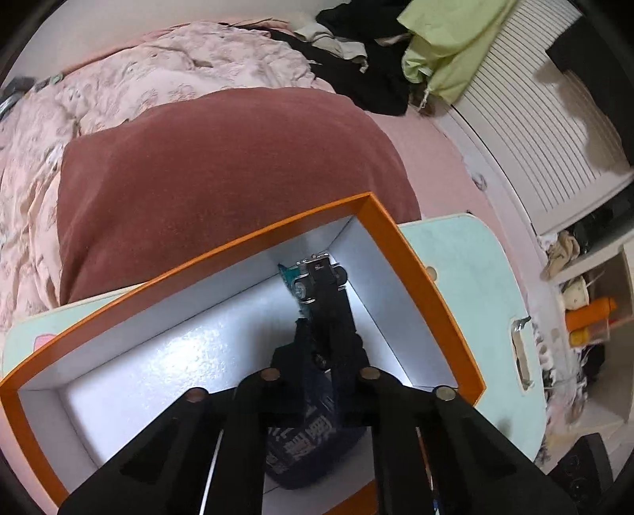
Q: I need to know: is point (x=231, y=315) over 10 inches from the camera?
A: nope
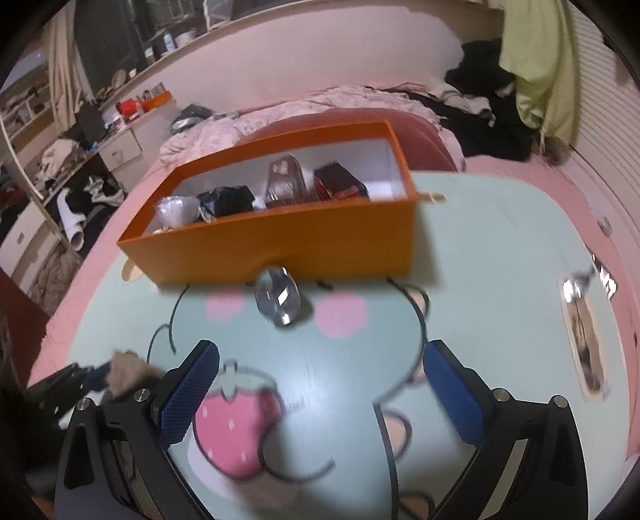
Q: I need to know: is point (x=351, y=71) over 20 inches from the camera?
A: yep
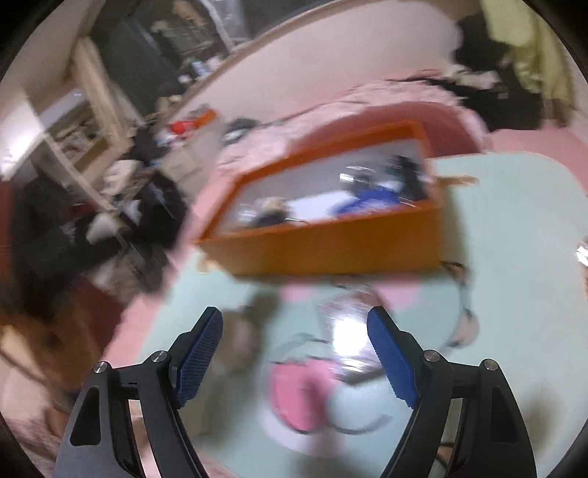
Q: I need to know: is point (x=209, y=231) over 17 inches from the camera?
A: nope
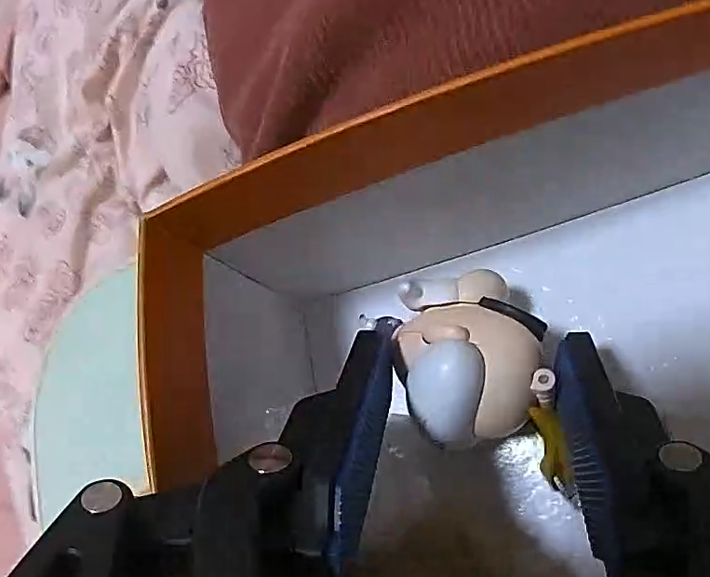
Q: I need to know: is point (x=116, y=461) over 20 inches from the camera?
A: nope
